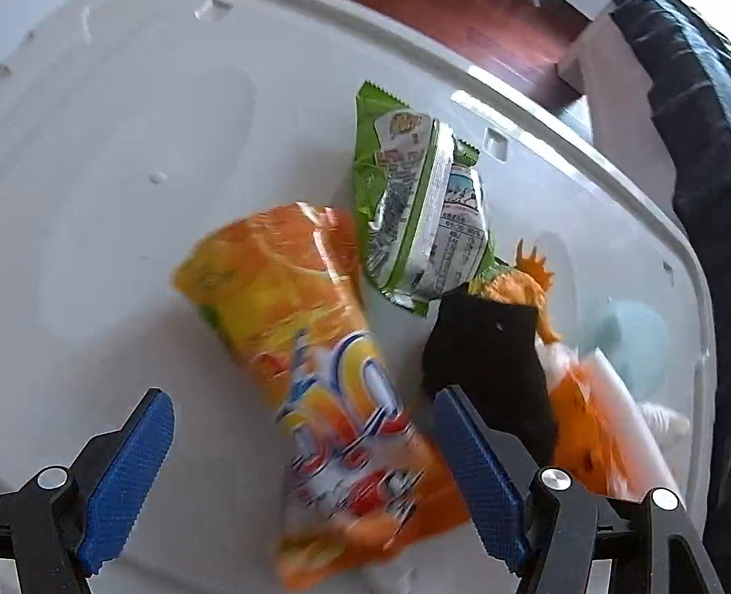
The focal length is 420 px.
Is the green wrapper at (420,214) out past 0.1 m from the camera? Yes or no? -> yes
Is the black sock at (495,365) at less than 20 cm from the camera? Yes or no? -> yes
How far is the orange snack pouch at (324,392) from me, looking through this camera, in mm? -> approximately 129 mm
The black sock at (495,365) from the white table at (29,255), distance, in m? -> approximately 0.202 m
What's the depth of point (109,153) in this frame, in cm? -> approximately 17.5 cm
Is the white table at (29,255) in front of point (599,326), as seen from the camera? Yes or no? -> yes
